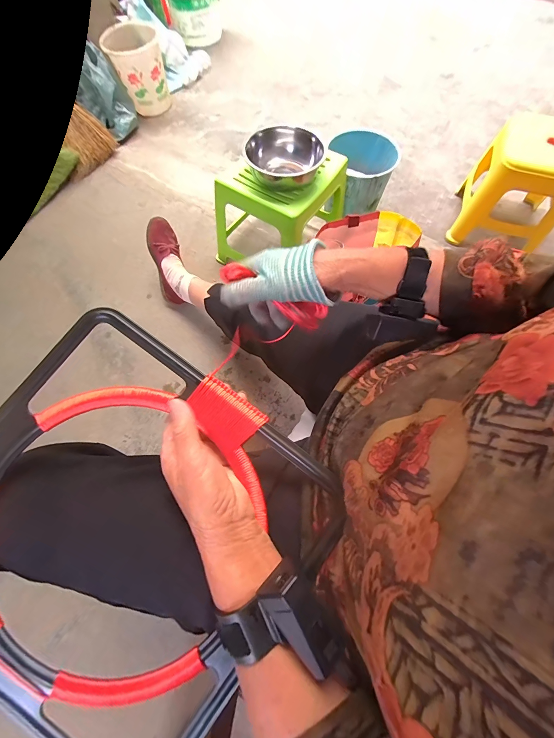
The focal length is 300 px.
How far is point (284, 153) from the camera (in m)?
0.74
